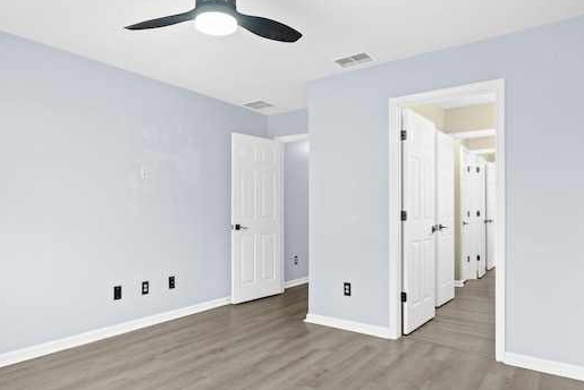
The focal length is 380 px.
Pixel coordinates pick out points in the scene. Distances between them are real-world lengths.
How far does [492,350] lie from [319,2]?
2.95 meters

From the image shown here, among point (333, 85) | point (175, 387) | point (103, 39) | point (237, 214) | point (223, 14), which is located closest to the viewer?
point (223, 14)

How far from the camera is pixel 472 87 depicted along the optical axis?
10.3 ft

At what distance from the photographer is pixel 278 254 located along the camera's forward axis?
17.2ft

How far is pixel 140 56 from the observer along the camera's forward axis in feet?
11.2

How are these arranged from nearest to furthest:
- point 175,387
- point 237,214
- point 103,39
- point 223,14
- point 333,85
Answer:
point 223,14, point 175,387, point 103,39, point 333,85, point 237,214

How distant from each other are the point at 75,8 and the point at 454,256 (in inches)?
205

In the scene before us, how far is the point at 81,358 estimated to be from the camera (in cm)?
296

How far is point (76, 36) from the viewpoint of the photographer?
304cm

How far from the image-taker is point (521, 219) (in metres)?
2.83

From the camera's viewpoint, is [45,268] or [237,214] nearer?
[45,268]

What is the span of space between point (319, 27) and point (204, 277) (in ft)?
9.80

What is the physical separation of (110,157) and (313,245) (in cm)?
215

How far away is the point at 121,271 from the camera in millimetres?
3668

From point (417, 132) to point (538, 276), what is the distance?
1692 millimetres

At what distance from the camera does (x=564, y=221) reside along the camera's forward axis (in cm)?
267

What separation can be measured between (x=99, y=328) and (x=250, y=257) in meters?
1.91

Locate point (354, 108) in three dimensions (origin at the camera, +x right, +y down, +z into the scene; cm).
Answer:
(60, -83, 375)

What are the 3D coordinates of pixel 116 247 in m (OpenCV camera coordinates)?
(-1.68, 0.51, 3.63)

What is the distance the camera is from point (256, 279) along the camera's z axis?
494 cm

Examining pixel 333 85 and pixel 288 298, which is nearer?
pixel 333 85

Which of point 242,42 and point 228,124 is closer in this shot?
point 242,42

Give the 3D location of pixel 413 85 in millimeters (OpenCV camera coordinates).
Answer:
(1068, -960, 3441)
